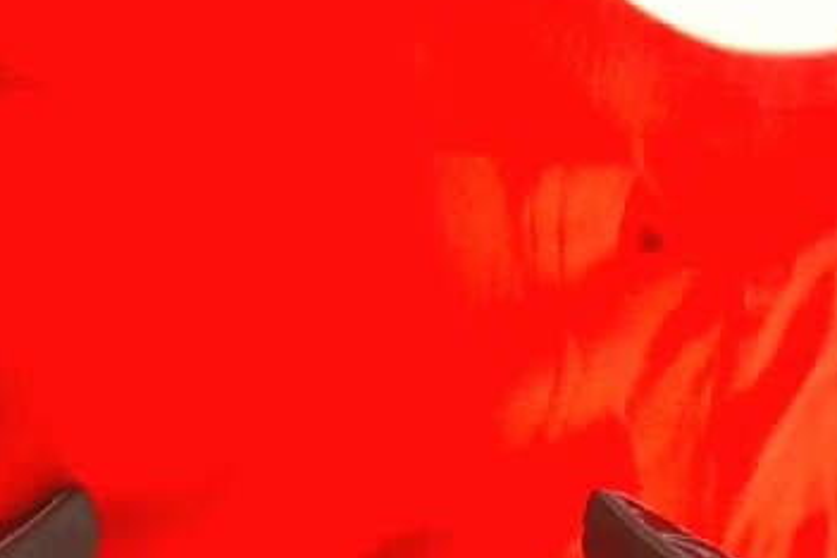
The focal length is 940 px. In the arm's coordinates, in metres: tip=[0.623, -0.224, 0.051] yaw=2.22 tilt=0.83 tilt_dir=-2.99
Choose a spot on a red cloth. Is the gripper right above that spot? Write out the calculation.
Red cloth: at (363, 315)
Going straight down, the gripper lands at: (278, 476)
Gap right in the picture: about 0.017 m
Gap up in the picture: about 0.029 m
Picture right, in the arm's axes = (cos(yaw), sin(yaw)) = (cos(2.22), sin(2.22)) = (-0.605, 0.797)
Picture up, in the arm's axes = (-sin(yaw), cos(yaw)) = (-0.797, -0.605)
Move = gap right * picture right + gap up * picture up = 0.017 * (-0.605, 0.797) + 0.029 * (-0.797, -0.605) = (-0.033, -0.004) m
New position = tip + move = (0.623, -0.224) + (-0.033, -0.004) = (0.590, -0.228) m
Distance to move = sqrt((-0.033)^2 + (-0.004)^2) = 0.033 m
Lined up (within 0.02 m)? 0.033 >= 0.02, so no
